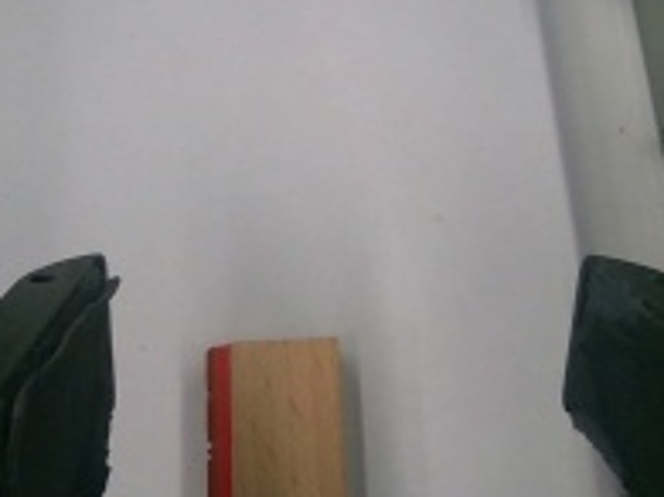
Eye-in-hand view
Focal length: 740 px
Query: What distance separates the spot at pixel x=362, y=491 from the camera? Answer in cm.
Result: 14.6 cm
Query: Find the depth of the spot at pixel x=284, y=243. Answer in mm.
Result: 159 mm
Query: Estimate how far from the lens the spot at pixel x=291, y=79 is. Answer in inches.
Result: 6.6 in
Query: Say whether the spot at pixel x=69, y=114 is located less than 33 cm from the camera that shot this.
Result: yes
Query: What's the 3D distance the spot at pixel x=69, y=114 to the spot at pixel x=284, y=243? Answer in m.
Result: 0.058 m
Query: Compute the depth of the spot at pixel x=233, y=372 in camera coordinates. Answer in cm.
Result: 13.5 cm
